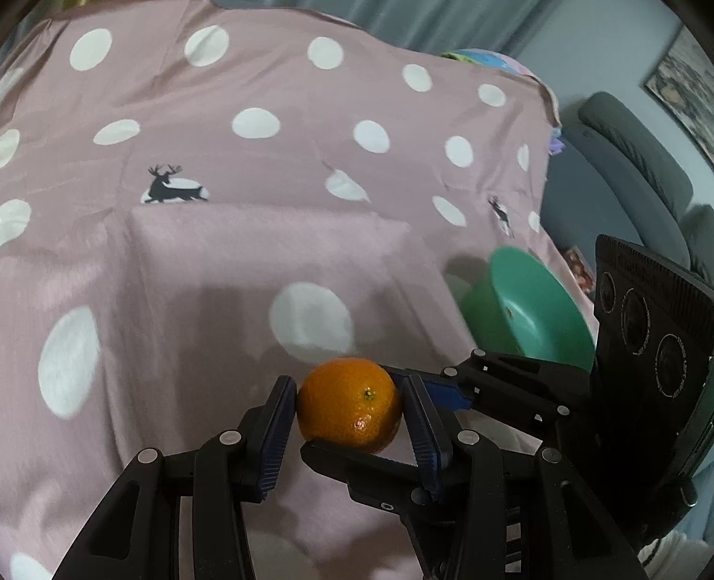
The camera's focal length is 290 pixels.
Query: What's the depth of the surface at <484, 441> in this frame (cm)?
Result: I'd say 7.2 cm.
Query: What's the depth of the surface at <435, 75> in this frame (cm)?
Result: I'd say 48.1 cm.
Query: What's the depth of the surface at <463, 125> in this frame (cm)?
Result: I'd say 52.1 cm.
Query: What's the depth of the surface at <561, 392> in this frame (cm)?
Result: I'd say 10.8 cm.
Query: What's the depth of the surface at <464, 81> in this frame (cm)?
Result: I'd say 50.3 cm.
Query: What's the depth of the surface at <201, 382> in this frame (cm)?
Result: I'd say 16.0 cm.
